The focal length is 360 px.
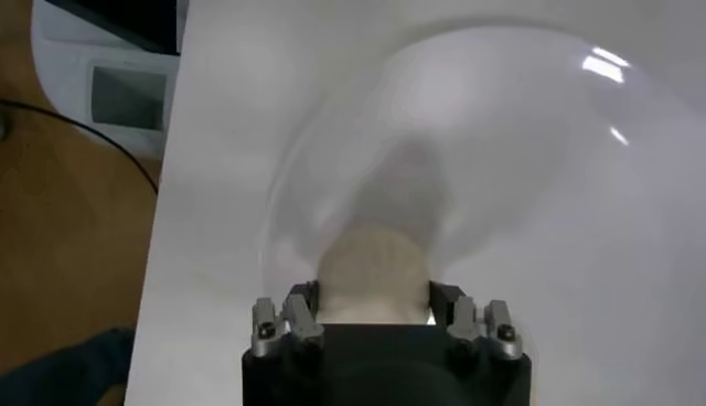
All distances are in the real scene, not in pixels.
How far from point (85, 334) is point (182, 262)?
1.039 m

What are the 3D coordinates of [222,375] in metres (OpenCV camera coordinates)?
(-0.098, 0.124, 0.261)

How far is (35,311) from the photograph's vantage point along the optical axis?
102.2cm

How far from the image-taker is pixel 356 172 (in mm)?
254

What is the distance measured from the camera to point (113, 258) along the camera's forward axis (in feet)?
3.321

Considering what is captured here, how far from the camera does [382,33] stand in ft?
0.866

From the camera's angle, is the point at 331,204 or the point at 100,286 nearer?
the point at 331,204

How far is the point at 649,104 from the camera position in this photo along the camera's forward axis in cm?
24.0

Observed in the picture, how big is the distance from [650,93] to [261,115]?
26.8 cm

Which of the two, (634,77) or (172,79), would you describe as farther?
(172,79)

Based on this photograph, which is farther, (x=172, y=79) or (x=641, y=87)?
(x=172, y=79)

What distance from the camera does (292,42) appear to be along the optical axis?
0.873 ft

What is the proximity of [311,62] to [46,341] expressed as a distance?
48.74 inches

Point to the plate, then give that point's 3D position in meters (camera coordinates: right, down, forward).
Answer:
(530, 167), at (0.121, -0.026, 0.252)

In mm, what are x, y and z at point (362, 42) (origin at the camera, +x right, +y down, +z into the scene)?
(4, -119, 264)

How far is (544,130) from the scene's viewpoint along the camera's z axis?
0.250 metres

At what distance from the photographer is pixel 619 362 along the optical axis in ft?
0.813
